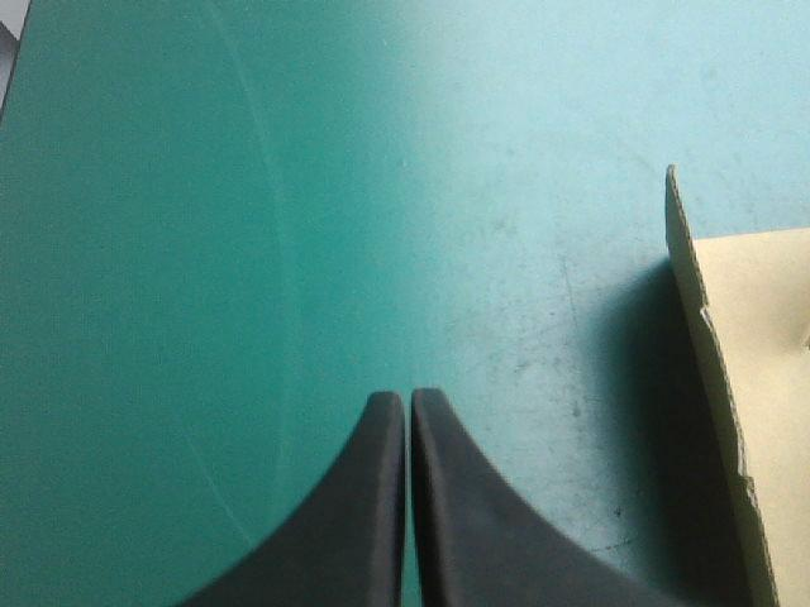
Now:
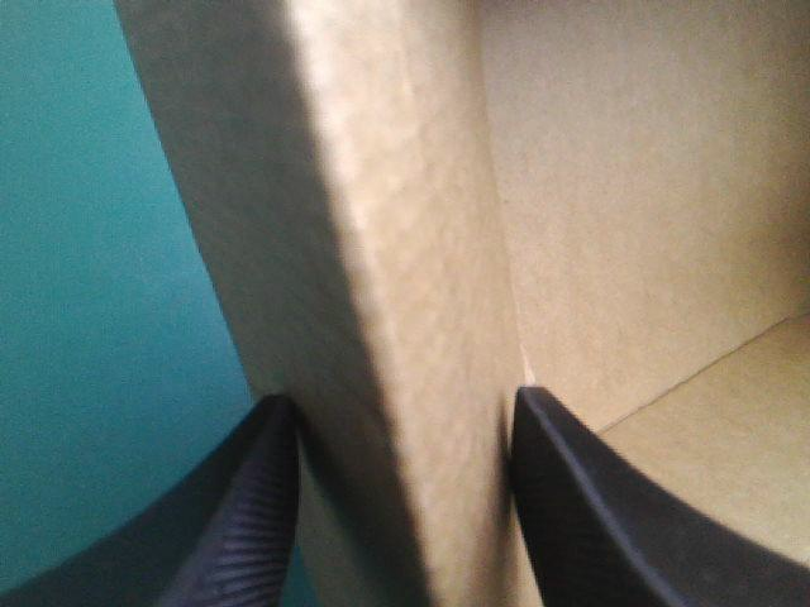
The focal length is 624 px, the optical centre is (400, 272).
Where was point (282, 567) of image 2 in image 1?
on the gripper
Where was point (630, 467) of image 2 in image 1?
on the gripper
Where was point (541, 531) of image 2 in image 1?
on the gripper
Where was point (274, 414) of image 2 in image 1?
on the gripper
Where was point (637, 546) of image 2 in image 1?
on the gripper
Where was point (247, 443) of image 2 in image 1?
on the gripper
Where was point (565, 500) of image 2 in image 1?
on the gripper
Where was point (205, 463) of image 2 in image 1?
on the gripper
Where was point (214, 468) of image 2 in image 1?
on the gripper
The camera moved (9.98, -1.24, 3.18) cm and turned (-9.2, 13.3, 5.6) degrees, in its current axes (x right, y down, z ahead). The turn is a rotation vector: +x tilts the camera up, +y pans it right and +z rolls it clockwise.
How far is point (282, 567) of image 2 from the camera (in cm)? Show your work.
In image 1: it moves with the camera, so can't triangulate
Estimated depth ≈ 10.3 cm
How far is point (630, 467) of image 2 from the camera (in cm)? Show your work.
In image 1: it moves with the camera, so can't triangulate
Estimated depth ≈ 8.7 cm
